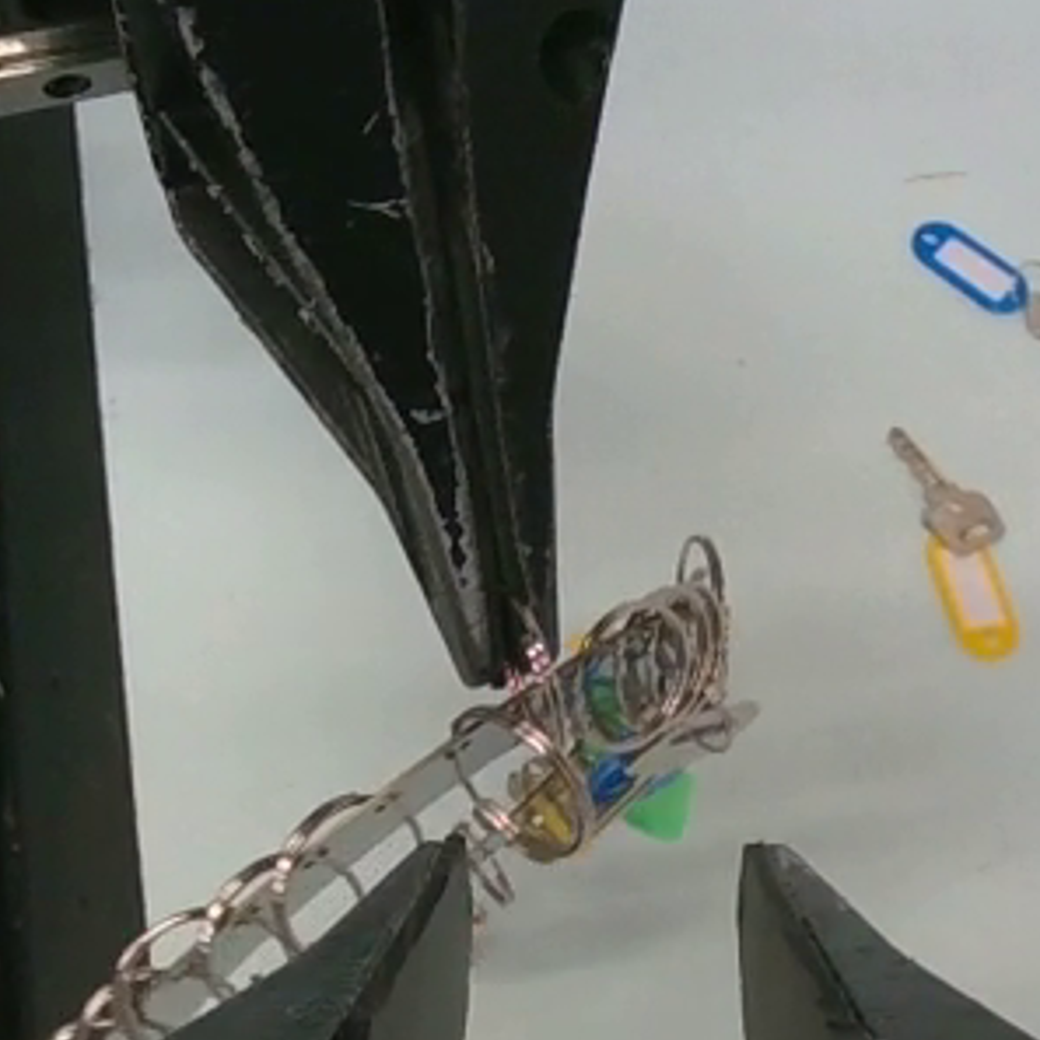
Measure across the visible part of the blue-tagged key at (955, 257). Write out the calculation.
Actual size: about 4.7 cm
Endpoints: (918, 232), (1023, 302)
Apparent size = sqrt((1023 - 918)^2 + (302 - 232)^2) = 126 px
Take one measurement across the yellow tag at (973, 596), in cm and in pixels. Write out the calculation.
Actual size: about 3.7 cm
Endpoints: (960, 559), (998, 661)
Apparent size = sqrt((998 - 960)^2 + (661 - 559)^2) = 109 px
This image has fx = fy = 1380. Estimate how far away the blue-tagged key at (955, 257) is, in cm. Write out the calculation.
Depth = focal length * actual size / apparent size = 1380 * 4.7 / 126 = 51.5 cm
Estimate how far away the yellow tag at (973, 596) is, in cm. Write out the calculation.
Depth = focal length * actual size / apparent size = 1380 * 3.7 / 109 = 46.8 cm
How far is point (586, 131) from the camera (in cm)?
14.0
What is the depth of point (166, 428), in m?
0.443
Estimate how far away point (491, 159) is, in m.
0.137
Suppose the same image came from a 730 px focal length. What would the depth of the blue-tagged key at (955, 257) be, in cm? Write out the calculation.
Depth = focal length * actual size / apparent size = 730 * 4.7 / 126 = 27.2 cm
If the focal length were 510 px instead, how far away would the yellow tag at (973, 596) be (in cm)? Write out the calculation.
Depth = focal length * actual size / apparent size = 510 * 3.7 / 109 = 17.3 cm
